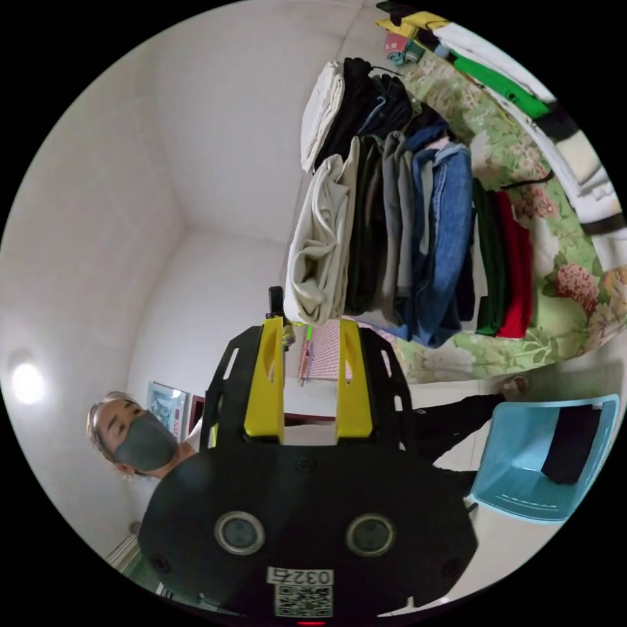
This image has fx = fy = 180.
Is it the spot at pixel (217, 351) or the spot at pixel (376, 161) that's closer to the camera? Tell me briefly. Answer: I'd say the spot at pixel (376, 161).
Tell me the distance from the viewpoint to the spot at pixel (149, 364). Tell me briefly. Answer: I'd say 1.64 meters.
How much more distant than the spot at pixel (443, 303) is the spot at pixel (213, 336)? Tell me briefly. Answer: Just about 1.77 meters.
Work out which of the spot at pixel (319, 390) and the spot at pixel (421, 309) is closer to the camera. Tell me briefly. Answer: The spot at pixel (421, 309), it seems.
